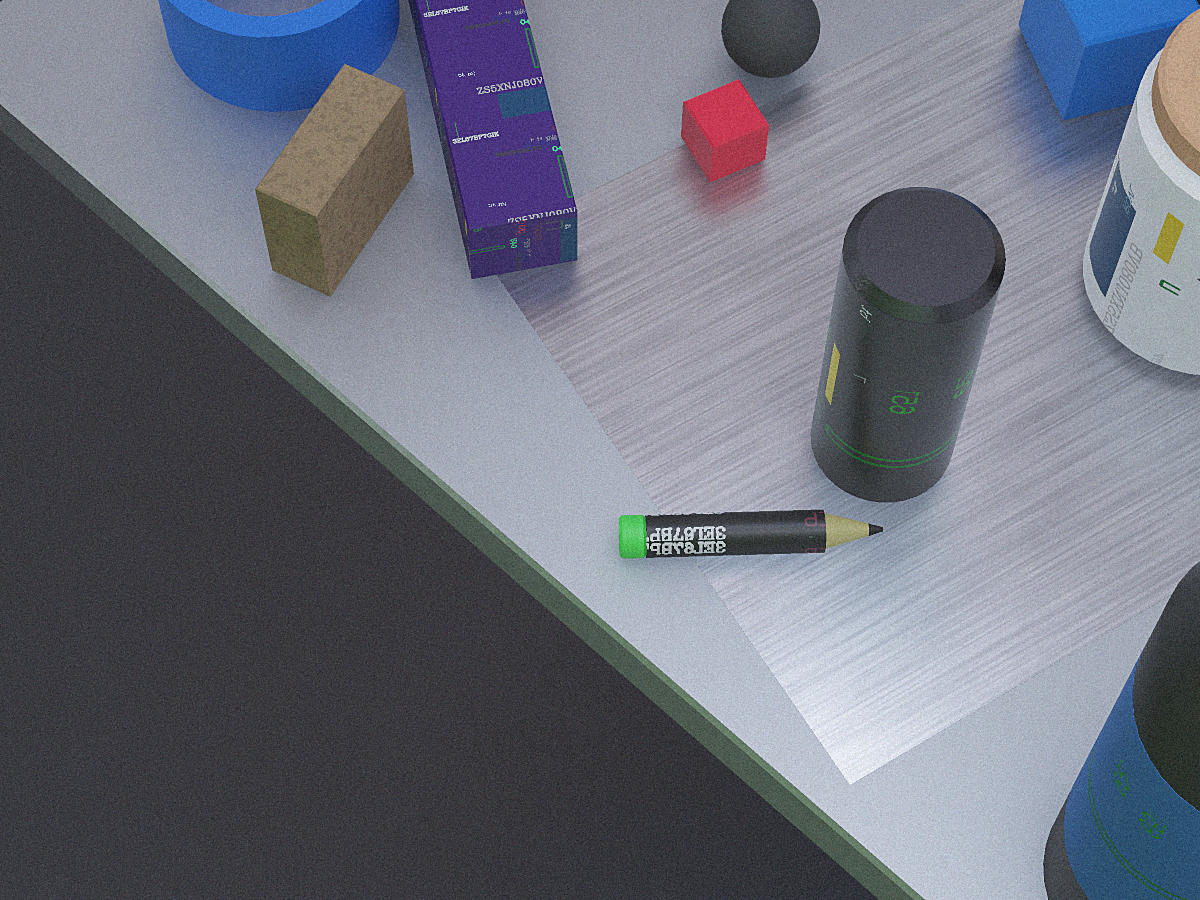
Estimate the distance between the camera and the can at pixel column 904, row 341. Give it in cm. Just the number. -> 77.3
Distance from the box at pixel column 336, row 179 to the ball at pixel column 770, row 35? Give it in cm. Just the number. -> 18.7
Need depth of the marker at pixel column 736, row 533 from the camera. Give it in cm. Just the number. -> 85.4
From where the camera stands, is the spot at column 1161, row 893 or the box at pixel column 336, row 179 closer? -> spot at column 1161, row 893
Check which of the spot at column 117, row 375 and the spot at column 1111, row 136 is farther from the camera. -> spot at column 117, row 375
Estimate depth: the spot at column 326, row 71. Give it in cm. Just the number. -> 94.5
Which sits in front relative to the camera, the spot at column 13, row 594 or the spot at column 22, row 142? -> spot at column 22, row 142
